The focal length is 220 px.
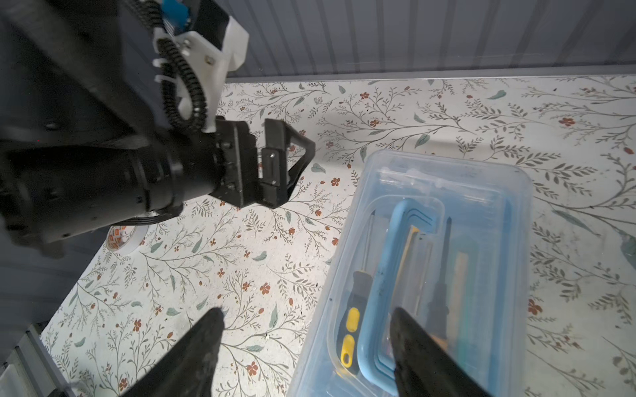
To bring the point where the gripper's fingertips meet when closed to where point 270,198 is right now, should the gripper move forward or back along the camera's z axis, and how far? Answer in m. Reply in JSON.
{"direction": "forward", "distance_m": 0.097}

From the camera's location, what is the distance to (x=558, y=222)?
0.867 feet

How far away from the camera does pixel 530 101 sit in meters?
0.34

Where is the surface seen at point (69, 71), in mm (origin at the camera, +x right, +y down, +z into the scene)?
(-100, -48, 94)

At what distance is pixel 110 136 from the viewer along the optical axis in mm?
118

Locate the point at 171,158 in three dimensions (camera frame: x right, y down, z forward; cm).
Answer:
(-9.4, -2.3, 15.5)

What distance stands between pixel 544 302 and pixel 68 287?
865 mm

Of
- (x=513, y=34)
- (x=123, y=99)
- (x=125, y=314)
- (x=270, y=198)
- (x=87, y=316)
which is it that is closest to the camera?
(x=123, y=99)

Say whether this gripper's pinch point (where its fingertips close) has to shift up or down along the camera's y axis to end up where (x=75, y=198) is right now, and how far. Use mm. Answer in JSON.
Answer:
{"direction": "up", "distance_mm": 48}

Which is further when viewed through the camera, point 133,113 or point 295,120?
point 295,120

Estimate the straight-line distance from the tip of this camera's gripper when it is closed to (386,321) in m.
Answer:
0.09

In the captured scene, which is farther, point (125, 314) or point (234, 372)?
point (125, 314)

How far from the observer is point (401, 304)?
0.26 metres

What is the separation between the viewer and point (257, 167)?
18.6 centimetres

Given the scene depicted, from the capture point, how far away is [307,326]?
12.05 inches

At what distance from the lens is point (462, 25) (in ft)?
1.24

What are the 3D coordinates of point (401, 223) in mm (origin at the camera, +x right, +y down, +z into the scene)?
(75, 22, 176)

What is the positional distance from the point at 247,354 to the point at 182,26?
36.1 cm

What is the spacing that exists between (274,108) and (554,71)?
509 mm

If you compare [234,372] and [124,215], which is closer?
[124,215]

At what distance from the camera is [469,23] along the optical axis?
1.212 feet

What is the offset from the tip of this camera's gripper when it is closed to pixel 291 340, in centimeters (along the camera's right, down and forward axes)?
(-1.9, 13.8, 21.0)

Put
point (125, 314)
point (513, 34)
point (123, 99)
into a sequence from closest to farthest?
point (123, 99), point (513, 34), point (125, 314)

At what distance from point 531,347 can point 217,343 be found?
12.27 inches

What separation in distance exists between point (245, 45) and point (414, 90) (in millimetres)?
352

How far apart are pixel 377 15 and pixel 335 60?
0.424 feet

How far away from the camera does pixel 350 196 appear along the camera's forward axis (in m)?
0.37
